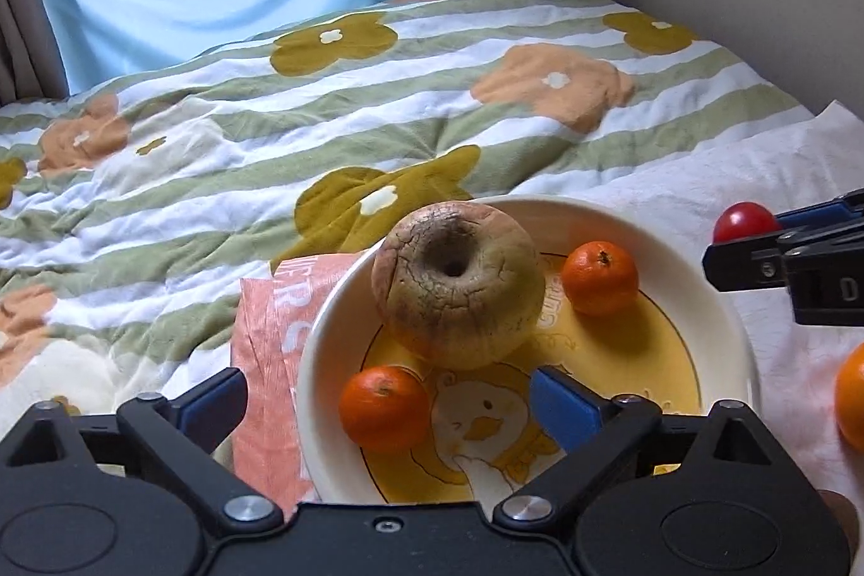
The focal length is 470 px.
> Let's figure out how wide the wrinkled apple is.
I'd estimate 6.8 cm.
> Of the flowered bedspread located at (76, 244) and the wrinkled apple, which is a longer way from the camera?
I think the flowered bedspread.
